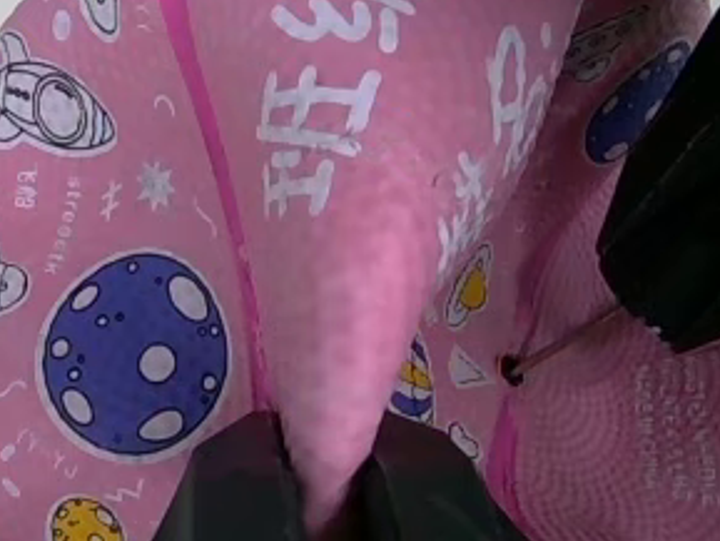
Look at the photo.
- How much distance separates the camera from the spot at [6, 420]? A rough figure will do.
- Approx. 0.12 metres
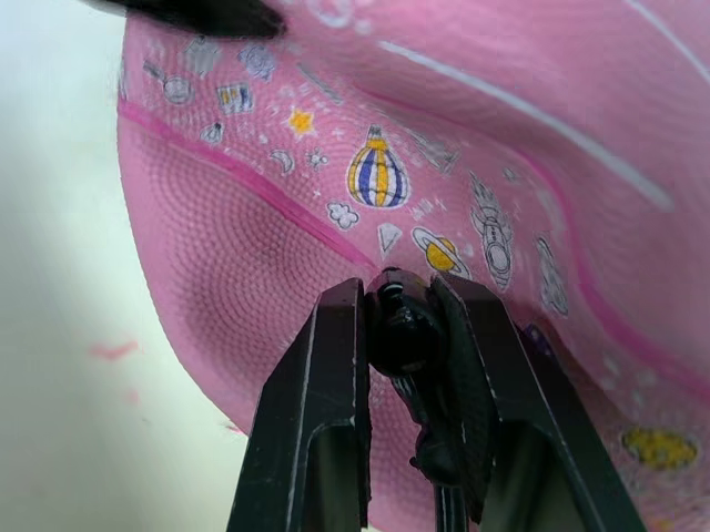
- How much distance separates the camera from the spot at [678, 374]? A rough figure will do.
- Approx. 0.06 metres
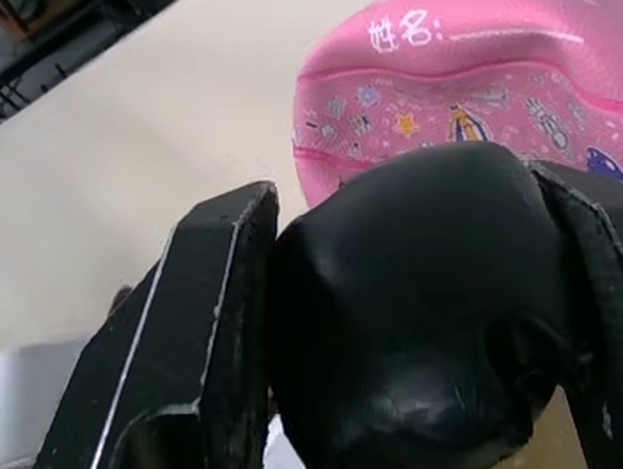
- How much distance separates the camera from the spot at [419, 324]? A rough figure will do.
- Approx. 0.07 metres
